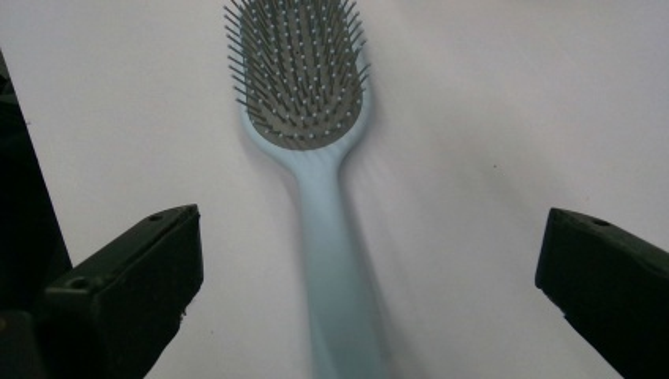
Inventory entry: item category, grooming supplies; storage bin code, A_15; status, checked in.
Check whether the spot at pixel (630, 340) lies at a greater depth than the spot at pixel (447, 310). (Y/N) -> N
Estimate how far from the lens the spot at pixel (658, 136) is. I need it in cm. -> 19.2
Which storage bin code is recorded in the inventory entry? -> A_15
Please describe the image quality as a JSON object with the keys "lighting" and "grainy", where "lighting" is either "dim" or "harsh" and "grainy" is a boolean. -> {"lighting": "dim", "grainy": true}
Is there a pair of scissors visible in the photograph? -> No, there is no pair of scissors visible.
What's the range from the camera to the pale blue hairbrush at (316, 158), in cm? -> 18.2
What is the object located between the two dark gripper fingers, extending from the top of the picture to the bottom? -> A hairbrush
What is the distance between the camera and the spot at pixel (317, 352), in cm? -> 16.4
